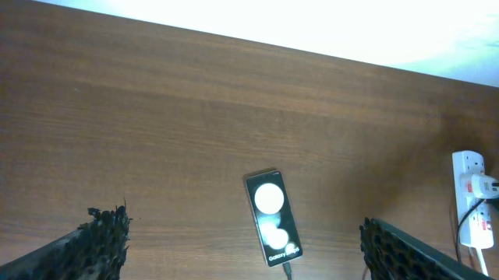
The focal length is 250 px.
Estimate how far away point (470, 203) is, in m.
0.541
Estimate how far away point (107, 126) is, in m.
0.450
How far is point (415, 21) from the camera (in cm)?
45.4
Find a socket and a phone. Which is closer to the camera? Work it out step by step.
Socket: pixel (475, 234), depth ≈ 52.8 cm
Phone: pixel (270, 207), depth ≈ 47.3 cm
Comparison: 47.3 < 52.8
Closer: phone
